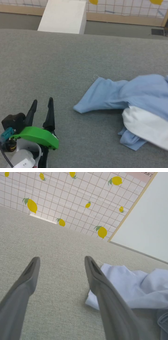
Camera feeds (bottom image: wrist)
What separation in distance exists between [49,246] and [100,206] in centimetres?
69.8

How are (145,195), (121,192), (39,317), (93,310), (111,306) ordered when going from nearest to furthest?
(111,306) → (39,317) → (93,310) → (121,192) → (145,195)

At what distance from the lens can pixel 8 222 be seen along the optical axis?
263 mm

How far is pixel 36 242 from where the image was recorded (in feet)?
0.829

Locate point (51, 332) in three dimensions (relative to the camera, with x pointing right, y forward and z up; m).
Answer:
(-0.042, 0.145, -0.100)

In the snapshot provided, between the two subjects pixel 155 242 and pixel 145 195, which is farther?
pixel 155 242

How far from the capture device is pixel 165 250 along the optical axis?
55.21 inches

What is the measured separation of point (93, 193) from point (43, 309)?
812 millimetres

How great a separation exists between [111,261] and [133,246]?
1096 mm

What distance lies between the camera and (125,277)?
26.9cm

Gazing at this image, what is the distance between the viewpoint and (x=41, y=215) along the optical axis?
0.829 meters

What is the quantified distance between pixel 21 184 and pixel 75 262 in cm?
76.9

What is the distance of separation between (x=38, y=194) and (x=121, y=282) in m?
0.792

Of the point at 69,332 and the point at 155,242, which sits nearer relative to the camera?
the point at 69,332

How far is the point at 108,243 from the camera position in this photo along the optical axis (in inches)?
17.94

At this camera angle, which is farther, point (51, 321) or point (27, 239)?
point (27, 239)

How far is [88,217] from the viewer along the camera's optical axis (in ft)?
2.908

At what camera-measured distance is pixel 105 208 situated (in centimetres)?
85.8

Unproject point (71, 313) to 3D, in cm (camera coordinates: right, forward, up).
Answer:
(-1.9, 17.4, -8.8)

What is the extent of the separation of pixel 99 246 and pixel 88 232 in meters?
0.586

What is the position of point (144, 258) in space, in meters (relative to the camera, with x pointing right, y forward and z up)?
(0.225, 0.486, -0.010)

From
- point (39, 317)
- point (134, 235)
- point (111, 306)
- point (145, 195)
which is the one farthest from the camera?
point (134, 235)

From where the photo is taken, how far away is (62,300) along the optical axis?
182 millimetres
